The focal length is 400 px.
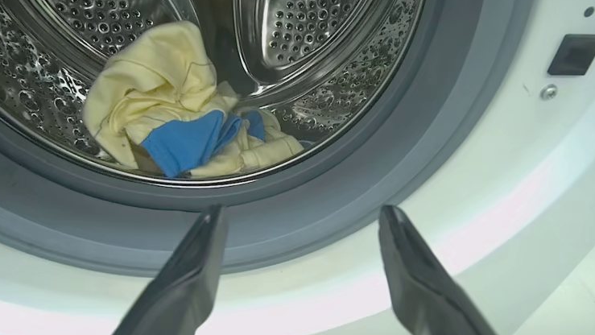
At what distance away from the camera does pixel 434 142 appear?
22.8 centimetres

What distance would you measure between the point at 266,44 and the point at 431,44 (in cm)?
36.7

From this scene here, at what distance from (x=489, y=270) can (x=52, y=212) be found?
31.4cm

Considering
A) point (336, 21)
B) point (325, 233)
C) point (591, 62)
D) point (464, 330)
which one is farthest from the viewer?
point (336, 21)

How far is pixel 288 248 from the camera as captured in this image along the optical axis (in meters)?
0.285

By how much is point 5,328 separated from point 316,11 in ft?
1.548

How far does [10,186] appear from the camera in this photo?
9.30 inches

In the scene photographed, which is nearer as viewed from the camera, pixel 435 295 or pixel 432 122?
pixel 435 295

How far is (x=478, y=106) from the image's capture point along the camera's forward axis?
0.703 ft

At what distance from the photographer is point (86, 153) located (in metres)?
0.315

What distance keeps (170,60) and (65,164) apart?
119mm

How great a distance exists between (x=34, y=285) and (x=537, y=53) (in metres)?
0.343

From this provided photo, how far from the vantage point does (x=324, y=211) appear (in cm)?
27.2

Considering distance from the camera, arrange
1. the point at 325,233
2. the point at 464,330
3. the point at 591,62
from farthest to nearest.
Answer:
1. the point at 325,233
2. the point at 591,62
3. the point at 464,330

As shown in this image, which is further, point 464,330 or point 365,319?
point 365,319

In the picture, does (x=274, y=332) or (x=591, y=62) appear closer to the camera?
(x=591, y=62)

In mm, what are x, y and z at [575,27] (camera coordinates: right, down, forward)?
(137, -69, 187)

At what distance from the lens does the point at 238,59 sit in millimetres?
552

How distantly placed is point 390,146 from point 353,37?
328mm

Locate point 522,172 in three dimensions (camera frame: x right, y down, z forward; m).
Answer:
(0.145, 0.004, 0.251)

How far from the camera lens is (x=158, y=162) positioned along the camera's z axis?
13.33 inches

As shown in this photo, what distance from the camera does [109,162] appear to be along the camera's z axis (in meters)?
0.329

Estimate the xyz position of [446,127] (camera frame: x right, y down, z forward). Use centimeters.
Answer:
(8.4, -2.2, 22.0)
